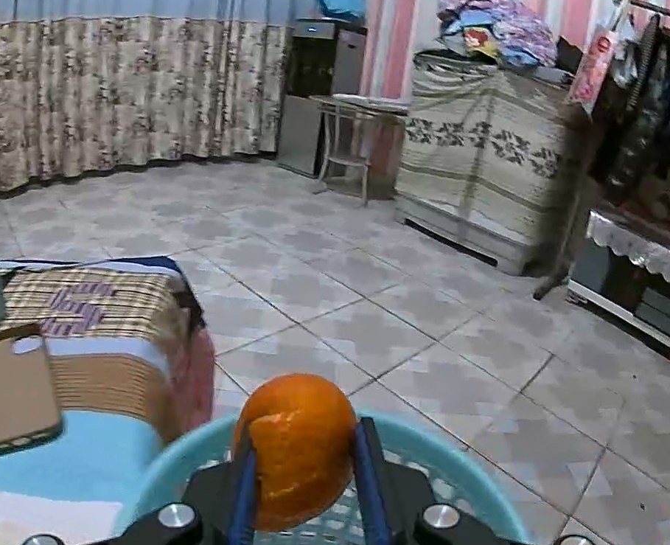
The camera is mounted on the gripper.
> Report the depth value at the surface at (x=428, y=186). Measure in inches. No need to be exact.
83in.
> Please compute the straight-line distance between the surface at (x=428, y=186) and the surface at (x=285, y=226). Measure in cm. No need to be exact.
70cm.
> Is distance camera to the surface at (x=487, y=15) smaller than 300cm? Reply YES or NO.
YES.
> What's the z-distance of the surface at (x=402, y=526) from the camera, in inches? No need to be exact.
3in.
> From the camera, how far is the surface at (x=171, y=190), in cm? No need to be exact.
232cm.
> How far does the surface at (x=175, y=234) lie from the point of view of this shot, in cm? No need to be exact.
180cm.
